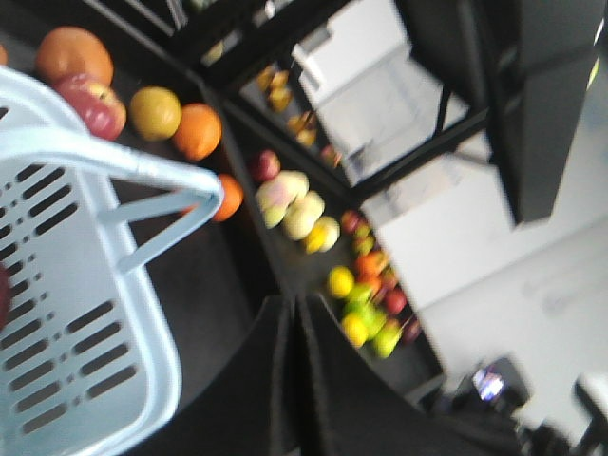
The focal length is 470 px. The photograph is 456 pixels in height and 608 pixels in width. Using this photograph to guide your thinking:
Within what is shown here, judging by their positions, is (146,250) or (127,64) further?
(127,64)

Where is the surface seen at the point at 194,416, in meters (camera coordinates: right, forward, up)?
(-0.014, 0.067, -0.030)

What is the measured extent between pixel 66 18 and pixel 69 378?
544mm

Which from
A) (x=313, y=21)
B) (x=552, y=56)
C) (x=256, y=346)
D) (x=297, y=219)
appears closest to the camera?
(x=256, y=346)

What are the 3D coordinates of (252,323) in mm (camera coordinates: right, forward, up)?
(-67, 785, -197)

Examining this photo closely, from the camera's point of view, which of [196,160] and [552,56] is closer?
[552,56]

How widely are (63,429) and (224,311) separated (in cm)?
41.5

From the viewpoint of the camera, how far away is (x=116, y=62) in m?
0.78

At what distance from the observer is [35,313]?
362 mm

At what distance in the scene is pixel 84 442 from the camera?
30.1 centimetres

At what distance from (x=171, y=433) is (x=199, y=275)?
0.67m

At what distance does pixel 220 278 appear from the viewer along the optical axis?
2.518ft

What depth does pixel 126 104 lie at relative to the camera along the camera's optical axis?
76.4 cm

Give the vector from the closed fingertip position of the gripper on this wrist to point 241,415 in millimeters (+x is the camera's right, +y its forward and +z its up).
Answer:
(-7, -54, 0)

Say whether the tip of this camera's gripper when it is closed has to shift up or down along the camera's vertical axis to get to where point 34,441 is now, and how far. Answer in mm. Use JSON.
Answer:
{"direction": "down", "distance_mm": 132}

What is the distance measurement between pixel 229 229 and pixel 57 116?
51.8 centimetres

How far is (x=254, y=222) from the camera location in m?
0.83

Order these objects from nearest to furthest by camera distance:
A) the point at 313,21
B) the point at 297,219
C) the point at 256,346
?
the point at 256,346 → the point at 313,21 → the point at 297,219

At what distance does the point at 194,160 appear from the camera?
33.42 inches

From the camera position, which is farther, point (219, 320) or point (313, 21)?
point (313, 21)

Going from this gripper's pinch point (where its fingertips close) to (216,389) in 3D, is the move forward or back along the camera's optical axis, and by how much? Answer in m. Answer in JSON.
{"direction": "back", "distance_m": 0.045}

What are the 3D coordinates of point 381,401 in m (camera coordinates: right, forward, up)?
(0.013, 0.071, -0.030)

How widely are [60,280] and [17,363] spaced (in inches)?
2.77

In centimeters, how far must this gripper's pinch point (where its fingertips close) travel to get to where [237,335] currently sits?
63.5

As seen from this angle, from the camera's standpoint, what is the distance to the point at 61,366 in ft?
1.13

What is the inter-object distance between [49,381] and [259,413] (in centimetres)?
32.8

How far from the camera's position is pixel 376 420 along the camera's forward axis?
66 millimetres
